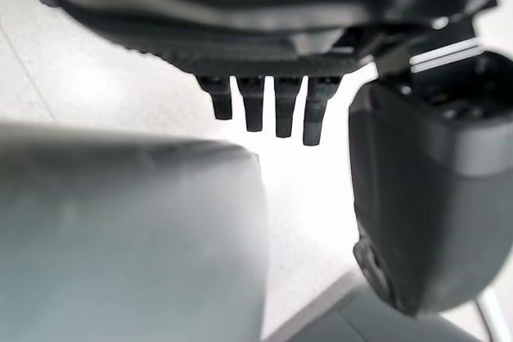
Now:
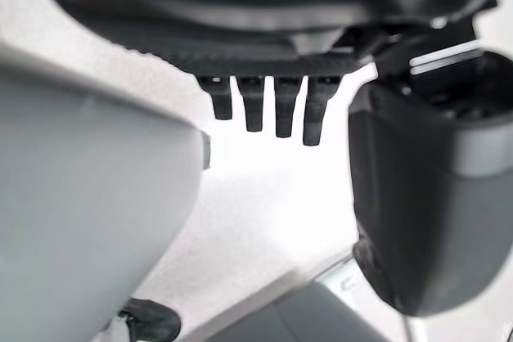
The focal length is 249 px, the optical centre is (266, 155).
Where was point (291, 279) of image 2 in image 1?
[350, 280]
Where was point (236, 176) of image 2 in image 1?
[276, 183]
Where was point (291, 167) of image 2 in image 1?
[331, 164]
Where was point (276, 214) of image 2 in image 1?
[323, 216]
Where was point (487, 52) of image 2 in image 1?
on the gripper
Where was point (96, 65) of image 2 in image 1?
[127, 100]
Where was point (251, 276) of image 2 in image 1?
[309, 282]
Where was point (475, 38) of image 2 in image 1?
on the gripper
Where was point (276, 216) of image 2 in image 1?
[324, 217]
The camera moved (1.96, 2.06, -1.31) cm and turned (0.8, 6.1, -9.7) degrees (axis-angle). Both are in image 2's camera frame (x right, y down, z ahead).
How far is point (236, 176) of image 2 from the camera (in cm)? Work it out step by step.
In image 1: (276, 183)
Lens distortion: small
With the camera's turn undone = (276, 183) rotated by (-0.8, -6.1, 9.7) degrees = (244, 186)
Disparity in y = 186 - 176 = 10 px
Pixels from centre = 186 - 155 = 31 px
Depth = (focal length · move down - pixels from centre · move ahead) / disparity = (249 · 2.06 - 31 · (-1.31)) / 10 = (512.94 - (-40.61)) / 10 = 553.55 / 10 = 55.4 cm
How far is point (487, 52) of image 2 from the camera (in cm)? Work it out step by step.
In image 1: it moves with the camera, so can't triangulate
Estimated depth ≈ 6.3 cm
